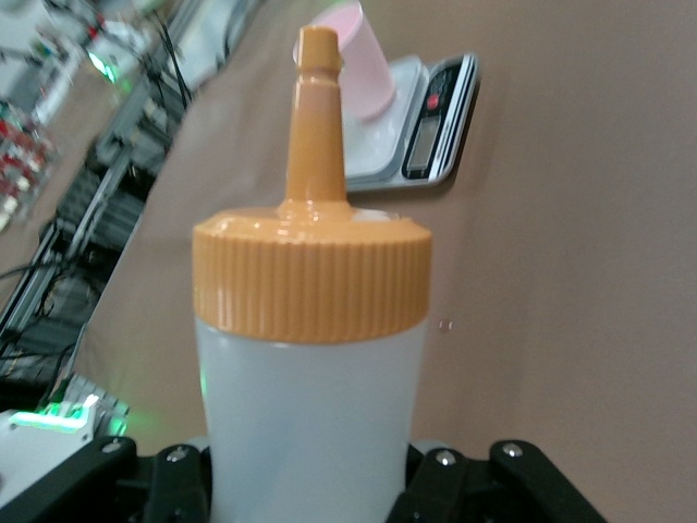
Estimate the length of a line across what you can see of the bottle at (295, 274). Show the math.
Real size: about 4.6 cm
Edge pixels: (194, 274), (429, 274)
Size in the image = 429 - 194 = 235 px
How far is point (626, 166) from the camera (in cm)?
29.4
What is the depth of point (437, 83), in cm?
41.8
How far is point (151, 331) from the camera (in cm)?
58.3
